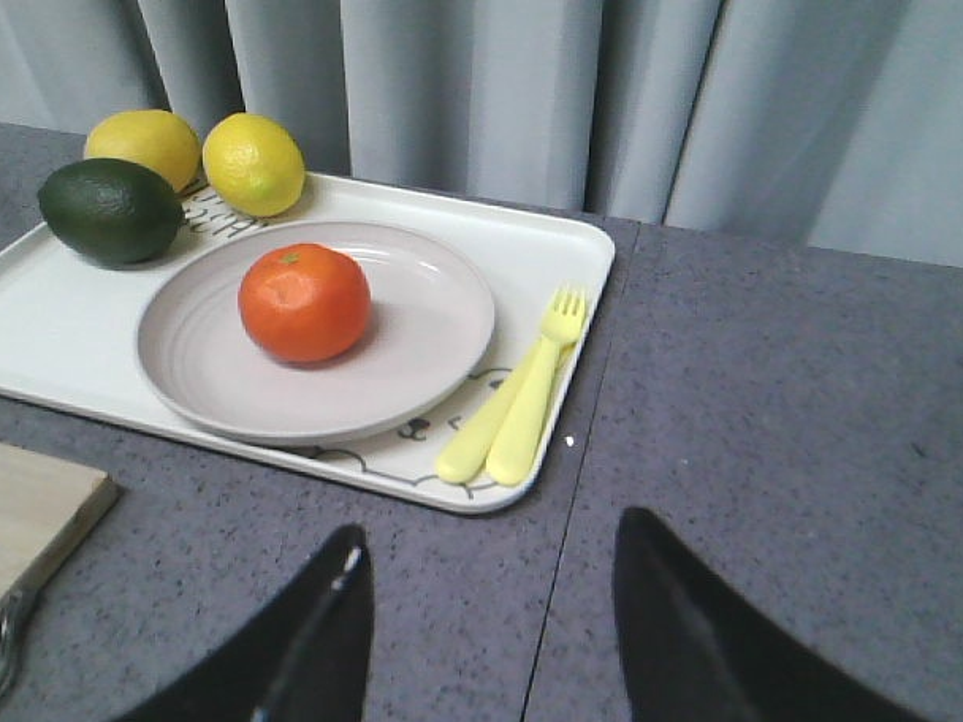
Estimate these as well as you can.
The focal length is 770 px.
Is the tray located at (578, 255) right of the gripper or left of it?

right

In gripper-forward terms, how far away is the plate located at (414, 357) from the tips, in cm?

32.7cm

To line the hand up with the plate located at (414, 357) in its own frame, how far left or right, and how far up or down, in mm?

44mm to the left, 85mm down

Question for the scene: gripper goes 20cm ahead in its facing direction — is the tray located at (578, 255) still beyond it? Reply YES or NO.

YES

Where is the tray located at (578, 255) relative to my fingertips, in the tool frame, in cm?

6.3cm to the right, 4.8cm down, 42.9cm forward

